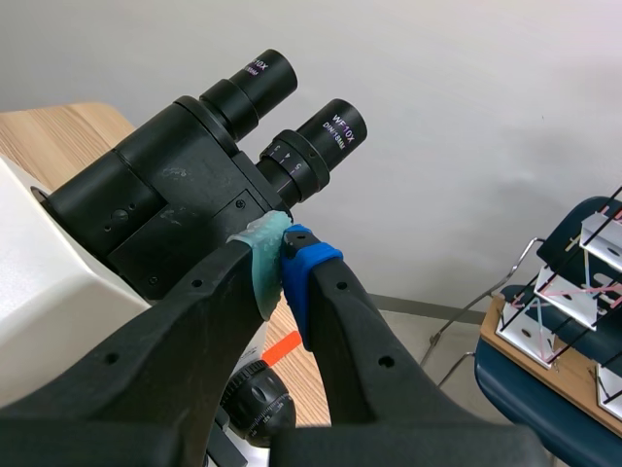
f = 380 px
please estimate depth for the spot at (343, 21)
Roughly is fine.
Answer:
0.90 m
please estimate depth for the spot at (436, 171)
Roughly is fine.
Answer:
1.14 m
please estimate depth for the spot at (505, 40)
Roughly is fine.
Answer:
0.89 m
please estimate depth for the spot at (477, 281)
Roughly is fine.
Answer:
1.40 m
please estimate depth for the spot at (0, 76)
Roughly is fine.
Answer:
1.05 m
